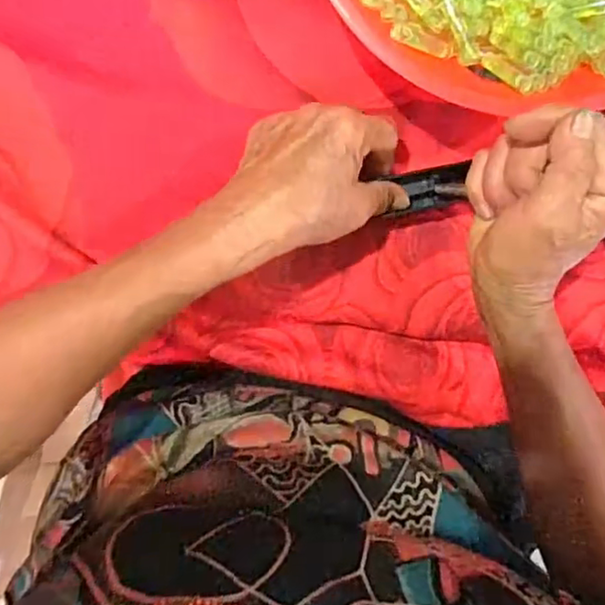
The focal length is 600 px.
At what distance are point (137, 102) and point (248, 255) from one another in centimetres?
14.4

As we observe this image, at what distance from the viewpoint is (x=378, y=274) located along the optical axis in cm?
37.5

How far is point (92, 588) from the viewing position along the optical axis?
24.8 centimetres

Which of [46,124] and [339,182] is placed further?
[46,124]

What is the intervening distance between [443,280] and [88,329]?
0.205 meters

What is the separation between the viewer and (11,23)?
0.354 meters

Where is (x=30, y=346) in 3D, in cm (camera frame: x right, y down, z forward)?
(-12.0, 1.6, 29.2)

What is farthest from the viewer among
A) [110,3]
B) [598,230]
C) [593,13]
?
[110,3]

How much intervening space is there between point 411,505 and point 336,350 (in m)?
0.111

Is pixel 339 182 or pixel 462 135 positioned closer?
pixel 339 182

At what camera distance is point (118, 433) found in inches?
16.08

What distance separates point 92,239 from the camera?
1.239 feet

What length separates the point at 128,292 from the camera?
0.298 m

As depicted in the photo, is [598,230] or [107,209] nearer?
[598,230]

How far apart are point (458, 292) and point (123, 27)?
0.261 meters

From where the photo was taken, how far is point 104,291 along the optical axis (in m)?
0.298

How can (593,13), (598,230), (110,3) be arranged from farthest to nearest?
(110,3) > (593,13) > (598,230)

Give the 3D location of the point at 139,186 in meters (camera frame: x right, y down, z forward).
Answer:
(-0.098, -0.075, 0.376)

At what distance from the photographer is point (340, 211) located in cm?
30.2

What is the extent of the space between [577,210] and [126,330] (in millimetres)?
220

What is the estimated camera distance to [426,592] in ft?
0.867

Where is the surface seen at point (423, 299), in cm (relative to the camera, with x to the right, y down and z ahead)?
(7.9, -0.5, 37.6)

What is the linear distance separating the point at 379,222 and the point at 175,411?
0.175 m
